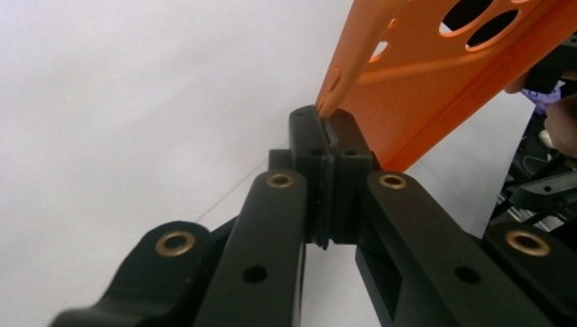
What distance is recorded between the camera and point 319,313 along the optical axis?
224 millimetres

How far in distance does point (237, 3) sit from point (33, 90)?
197 mm

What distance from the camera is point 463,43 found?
0.380 ft

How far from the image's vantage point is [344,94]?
0.339ft

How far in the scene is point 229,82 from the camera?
0.914 feet

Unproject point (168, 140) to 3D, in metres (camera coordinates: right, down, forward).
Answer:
(-0.089, -0.018, 0.237)

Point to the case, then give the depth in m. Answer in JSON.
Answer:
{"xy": [455, 66], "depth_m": 0.127}

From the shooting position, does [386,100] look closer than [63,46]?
Yes

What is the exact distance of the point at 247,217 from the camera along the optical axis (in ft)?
0.22

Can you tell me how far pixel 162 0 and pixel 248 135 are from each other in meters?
0.15

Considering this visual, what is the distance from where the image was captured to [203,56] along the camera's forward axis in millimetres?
281

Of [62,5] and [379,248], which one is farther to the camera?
[62,5]

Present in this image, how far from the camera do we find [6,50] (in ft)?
0.73

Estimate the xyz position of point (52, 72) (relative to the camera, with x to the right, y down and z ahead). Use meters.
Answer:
(-0.169, -0.065, 0.228)

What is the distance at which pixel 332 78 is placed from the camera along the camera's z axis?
0.10 m

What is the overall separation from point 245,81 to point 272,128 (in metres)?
0.05

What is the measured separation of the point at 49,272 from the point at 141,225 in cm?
5.2

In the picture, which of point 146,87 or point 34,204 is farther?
point 146,87
